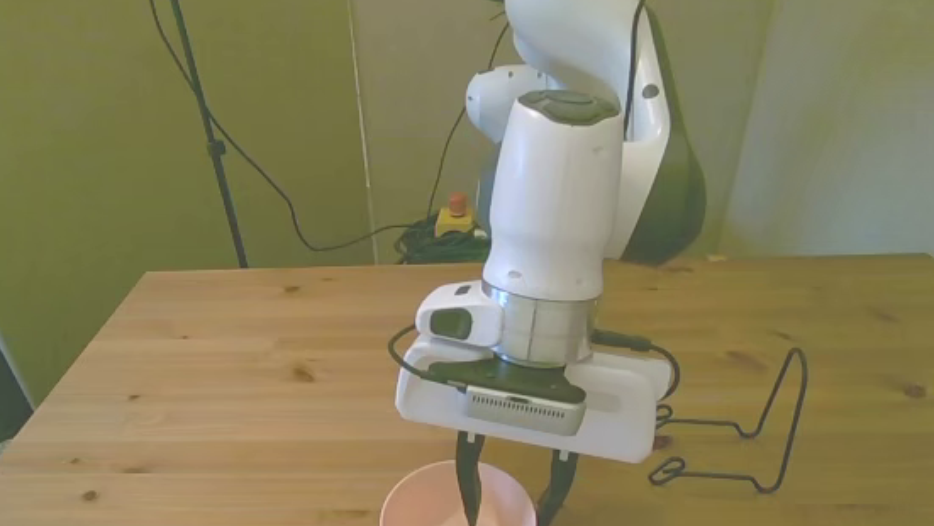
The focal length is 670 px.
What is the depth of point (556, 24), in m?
0.609
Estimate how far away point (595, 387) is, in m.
0.490
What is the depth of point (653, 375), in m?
0.479
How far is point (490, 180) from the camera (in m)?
0.498
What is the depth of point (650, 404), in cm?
48.1
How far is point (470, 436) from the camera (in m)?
0.531
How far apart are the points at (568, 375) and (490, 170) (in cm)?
16.2
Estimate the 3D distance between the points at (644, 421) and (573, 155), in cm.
19.9
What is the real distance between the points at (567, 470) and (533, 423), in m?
0.050
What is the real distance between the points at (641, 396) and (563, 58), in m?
0.341
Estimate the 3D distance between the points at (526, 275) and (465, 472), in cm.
18.2
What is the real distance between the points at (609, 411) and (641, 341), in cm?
5.6
